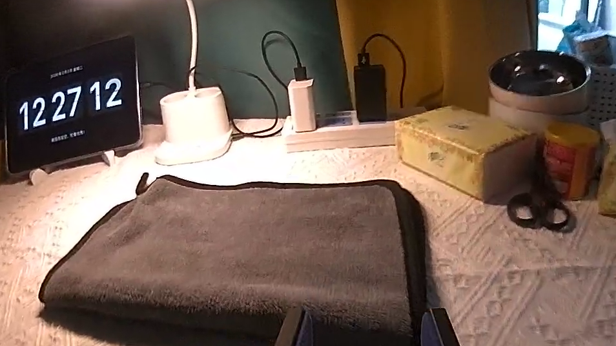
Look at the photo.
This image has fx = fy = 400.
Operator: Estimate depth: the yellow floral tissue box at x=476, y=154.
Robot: 34.4 cm
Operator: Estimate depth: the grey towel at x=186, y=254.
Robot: 29.6 cm
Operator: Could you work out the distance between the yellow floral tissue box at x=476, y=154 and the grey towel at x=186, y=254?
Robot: 26.2 cm
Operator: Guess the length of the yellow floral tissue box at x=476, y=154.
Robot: 15.0 cm
